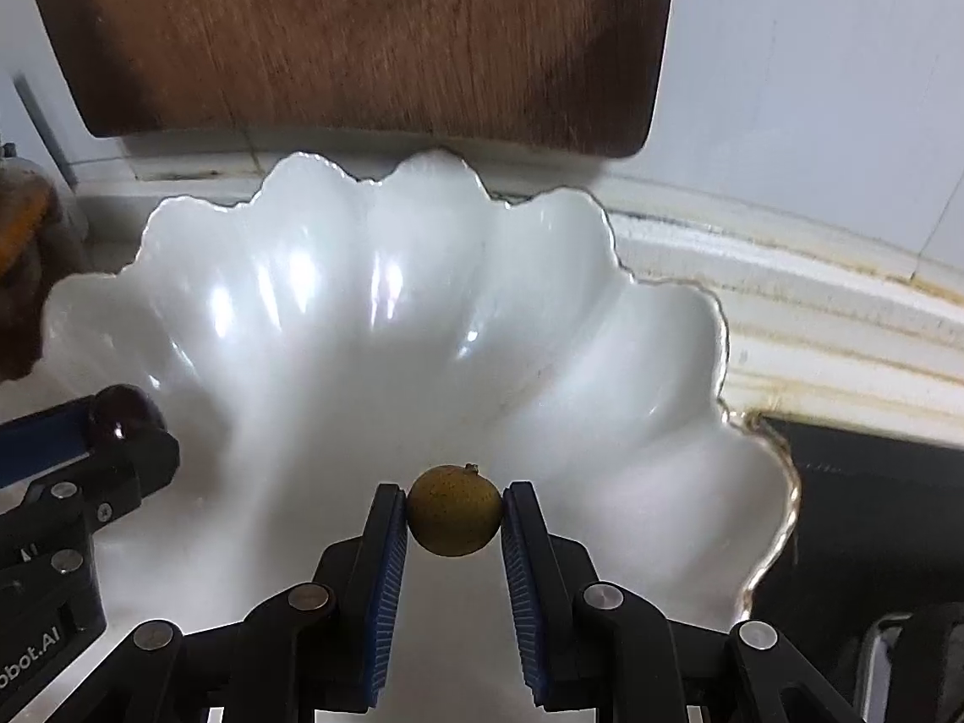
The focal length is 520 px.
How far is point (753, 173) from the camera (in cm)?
17.8
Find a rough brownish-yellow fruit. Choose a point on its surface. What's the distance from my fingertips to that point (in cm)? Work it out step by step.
Where the fingertips would meet: pixel (457, 501), depth ≈ 12.9 cm
Rough brownish-yellow fruit: pixel (452, 502), depth ≈ 11.1 cm
Ahead = object depth - fingertip depth = 11.1 - 12.9 = -1.8 cm
Right of the fingertips ≈ -0.1 cm
Down from the fingertips ≈ -0.5 cm
Distance = √(ahead² + right² + down²) = √((-1.8)² + (-0.1)² + (-0.5)²) = 1.9 cm
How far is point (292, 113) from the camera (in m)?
0.177
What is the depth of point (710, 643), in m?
0.065
